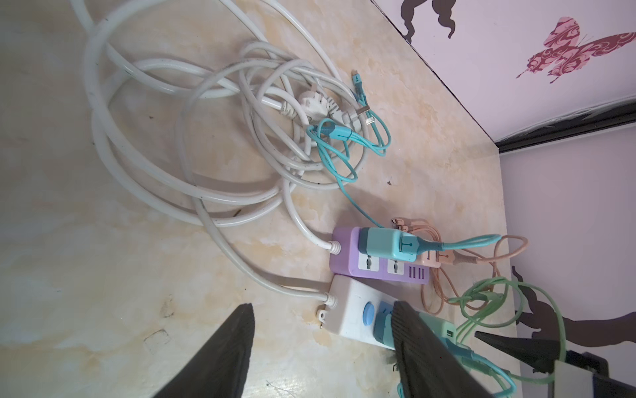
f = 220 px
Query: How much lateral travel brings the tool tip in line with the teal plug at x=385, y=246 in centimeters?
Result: 6.2 centimetres right, approximately.
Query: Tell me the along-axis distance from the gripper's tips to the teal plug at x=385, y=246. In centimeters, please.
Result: It's 10.2 centimetres.
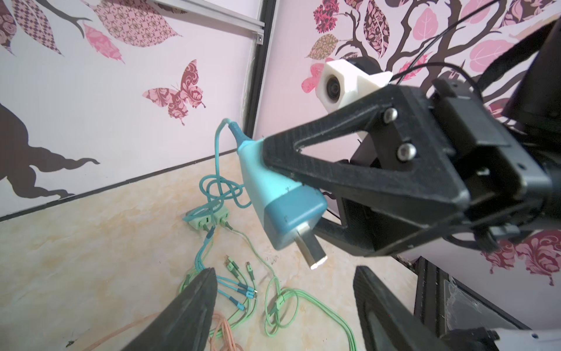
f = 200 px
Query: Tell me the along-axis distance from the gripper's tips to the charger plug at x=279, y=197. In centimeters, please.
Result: It's 0.9 centimetres.
